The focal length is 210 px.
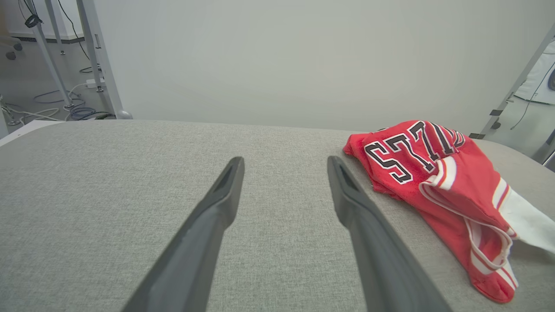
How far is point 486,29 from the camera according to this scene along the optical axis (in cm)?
51.9

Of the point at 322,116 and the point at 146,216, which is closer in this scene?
the point at 146,216

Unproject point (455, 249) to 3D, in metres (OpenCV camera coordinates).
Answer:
(0.186, 0.106, 0.212)

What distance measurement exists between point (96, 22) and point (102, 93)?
3.341 ft

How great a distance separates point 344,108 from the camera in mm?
644

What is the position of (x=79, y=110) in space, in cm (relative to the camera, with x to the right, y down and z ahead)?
(-105.8, -20.3, 109.3)

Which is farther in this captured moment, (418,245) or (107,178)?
(107,178)

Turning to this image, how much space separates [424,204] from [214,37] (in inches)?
21.73

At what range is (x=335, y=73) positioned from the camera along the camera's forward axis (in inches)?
22.95

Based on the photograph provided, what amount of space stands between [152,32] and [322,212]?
0.58 meters

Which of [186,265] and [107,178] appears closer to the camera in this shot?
[186,265]

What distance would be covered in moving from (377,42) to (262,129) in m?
0.40

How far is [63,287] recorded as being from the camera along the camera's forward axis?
0.499ft

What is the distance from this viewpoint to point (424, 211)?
0.24 m

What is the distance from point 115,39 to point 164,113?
22.0 centimetres

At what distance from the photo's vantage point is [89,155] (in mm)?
282

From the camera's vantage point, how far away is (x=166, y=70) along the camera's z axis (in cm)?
56.9

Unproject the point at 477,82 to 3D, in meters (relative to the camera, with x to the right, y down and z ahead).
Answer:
(0.591, -0.195, 0.602)

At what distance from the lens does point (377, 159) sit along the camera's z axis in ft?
0.89

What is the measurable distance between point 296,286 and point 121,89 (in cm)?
69.2

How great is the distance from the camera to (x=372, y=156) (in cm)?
27.3

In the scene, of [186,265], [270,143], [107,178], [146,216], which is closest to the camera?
[186,265]

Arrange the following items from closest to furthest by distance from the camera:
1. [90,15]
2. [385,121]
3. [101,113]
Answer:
[90,15] < [385,121] < [101,113]
